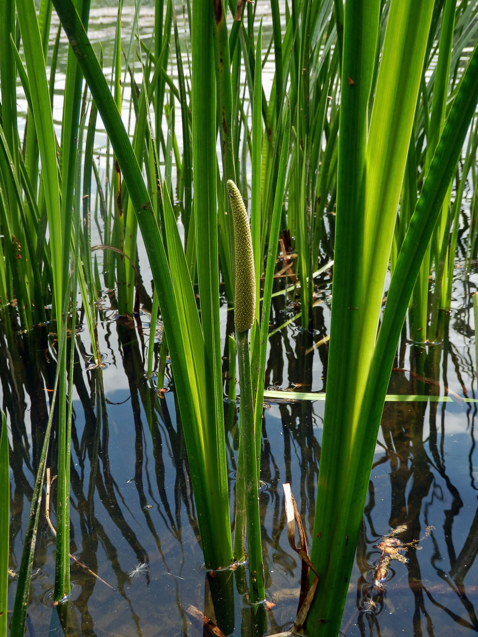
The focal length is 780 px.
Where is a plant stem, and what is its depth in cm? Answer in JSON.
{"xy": [249, 469], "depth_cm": 34.8}
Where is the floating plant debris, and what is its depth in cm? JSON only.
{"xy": [389, 554], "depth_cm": 40.0}
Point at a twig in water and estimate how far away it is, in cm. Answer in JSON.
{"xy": [54, 532], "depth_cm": 42.0}
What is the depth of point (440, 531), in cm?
41.5
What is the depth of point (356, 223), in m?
0.302
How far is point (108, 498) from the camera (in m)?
0.452
